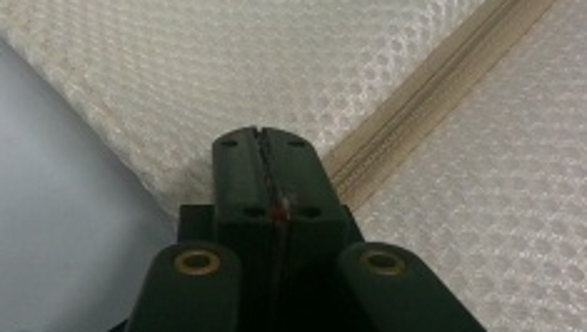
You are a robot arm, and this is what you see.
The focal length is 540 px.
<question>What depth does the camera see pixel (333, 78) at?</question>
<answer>11.8 centimeters</answer>
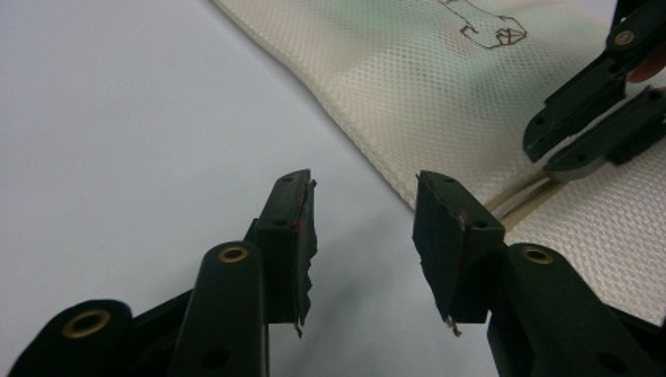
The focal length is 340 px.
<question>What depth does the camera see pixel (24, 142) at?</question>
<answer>16.4 centimeters</answer>
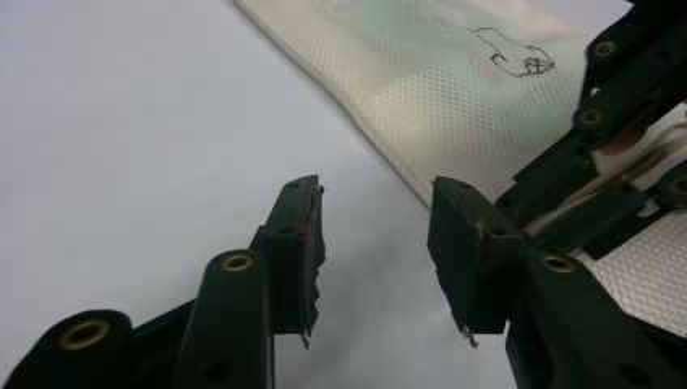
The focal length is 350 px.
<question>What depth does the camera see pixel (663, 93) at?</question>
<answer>11.0 centimeters</answer>
